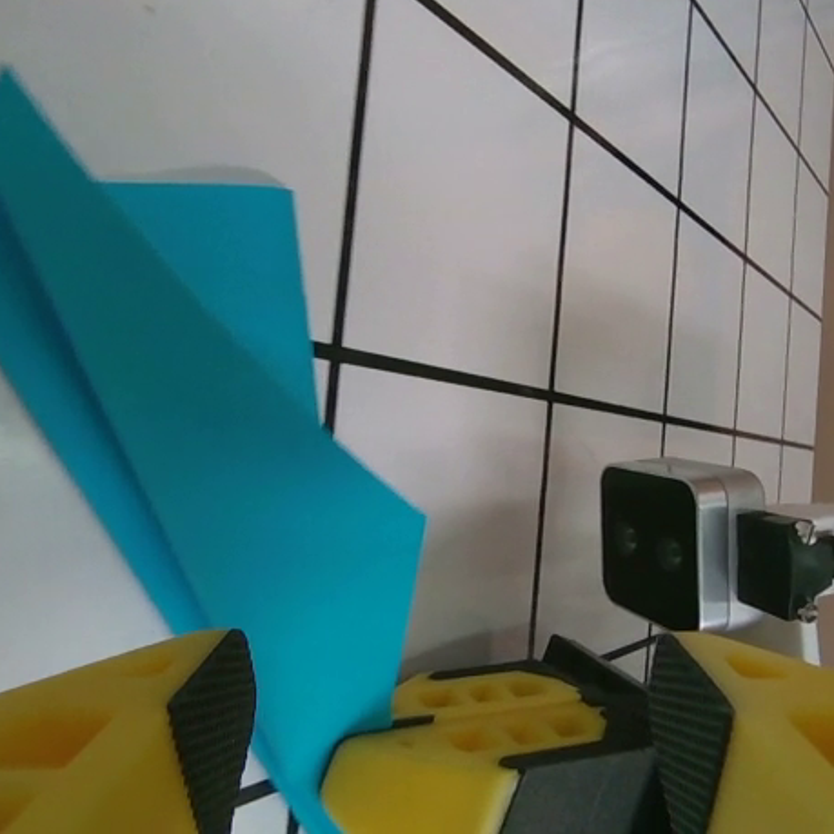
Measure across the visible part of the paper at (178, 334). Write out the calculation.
Real span ≈ 13.4 cm
Edges: (12, 77), (397, 672)
Span in pixels = √((397 - 12)² + (672 - 77)²) = 709 px
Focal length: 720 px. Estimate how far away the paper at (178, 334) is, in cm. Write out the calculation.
Distance from the camera = focal length · real span / span in pixels = 720 · 13.4 / 709 = 13.6 cm
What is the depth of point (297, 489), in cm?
14.3
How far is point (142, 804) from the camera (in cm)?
6.4
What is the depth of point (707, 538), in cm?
17.4
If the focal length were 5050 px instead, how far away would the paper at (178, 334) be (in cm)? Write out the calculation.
Distance from the camera = focal length · real span / span in pixels = 5050 · 13.4 / 709 = 95.4 cm
